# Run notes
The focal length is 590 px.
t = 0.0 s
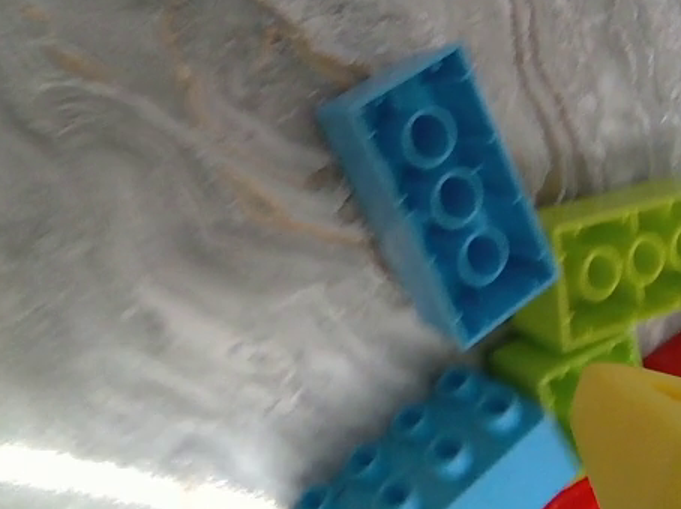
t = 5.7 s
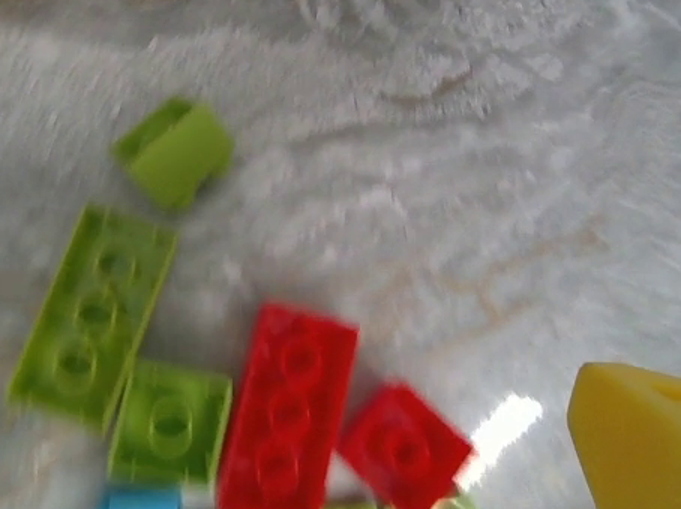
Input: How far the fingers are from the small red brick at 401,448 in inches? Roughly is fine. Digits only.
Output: 4
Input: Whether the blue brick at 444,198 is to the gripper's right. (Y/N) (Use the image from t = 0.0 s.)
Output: Y
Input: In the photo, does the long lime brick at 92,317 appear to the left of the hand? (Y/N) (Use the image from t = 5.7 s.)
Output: Y
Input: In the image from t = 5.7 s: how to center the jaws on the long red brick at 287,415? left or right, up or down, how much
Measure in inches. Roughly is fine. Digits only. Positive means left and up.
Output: +0, -3
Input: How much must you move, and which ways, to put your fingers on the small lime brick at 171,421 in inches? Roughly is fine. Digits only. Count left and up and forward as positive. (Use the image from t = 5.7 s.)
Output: +1, -3, +2
